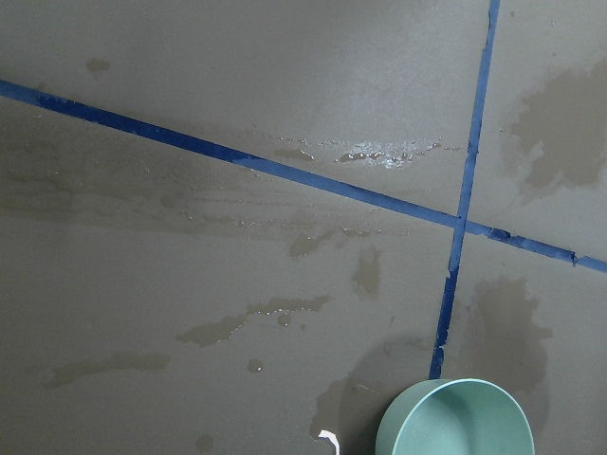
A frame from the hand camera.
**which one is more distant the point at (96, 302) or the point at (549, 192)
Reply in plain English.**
The point at (549, 192) is further away.

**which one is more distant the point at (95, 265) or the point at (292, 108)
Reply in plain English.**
The point at (292, 108) is further away.

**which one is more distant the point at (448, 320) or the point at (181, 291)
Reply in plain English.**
The point at (448, 320) is further away.

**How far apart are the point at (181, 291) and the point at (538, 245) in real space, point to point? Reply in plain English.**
Approximately 12.0 inches.

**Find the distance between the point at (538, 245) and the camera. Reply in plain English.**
Approximately 15.4 inches.

